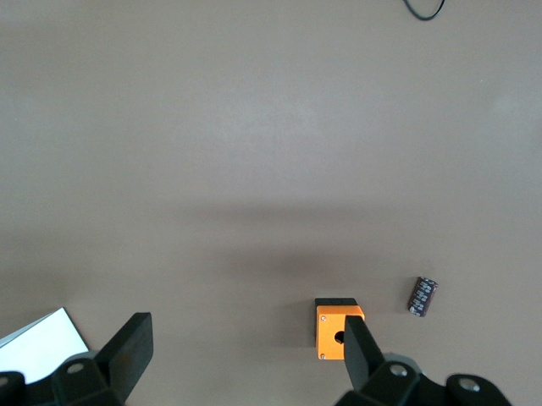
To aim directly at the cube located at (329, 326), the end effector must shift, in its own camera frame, down.
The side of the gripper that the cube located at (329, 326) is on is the right.
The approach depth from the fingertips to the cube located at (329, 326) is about 33 centimetres.
